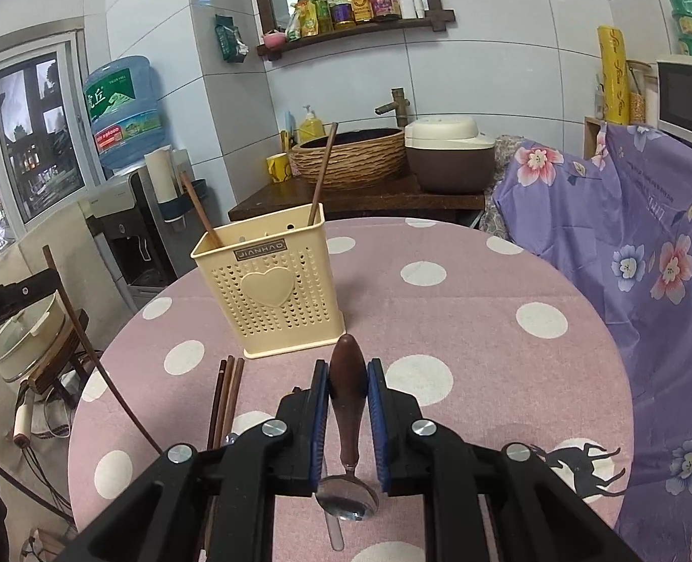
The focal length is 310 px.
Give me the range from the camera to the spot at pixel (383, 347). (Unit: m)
About 0.355 meters.
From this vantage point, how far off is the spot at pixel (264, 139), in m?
Depth: 1.139 meters.
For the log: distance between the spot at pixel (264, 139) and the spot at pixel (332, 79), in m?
About 0.370 meters apart.
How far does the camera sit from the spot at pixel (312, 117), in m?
Around 1.115 meters.
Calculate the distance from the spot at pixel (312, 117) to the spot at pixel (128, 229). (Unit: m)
It's about 0.809 meters.
